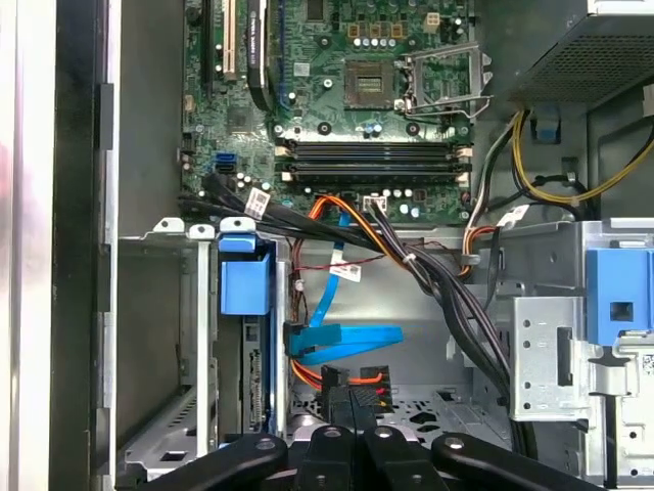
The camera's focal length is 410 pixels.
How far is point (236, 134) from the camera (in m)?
0.340
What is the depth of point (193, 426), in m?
0.244
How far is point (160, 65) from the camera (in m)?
0.291
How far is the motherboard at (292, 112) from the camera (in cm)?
34.1
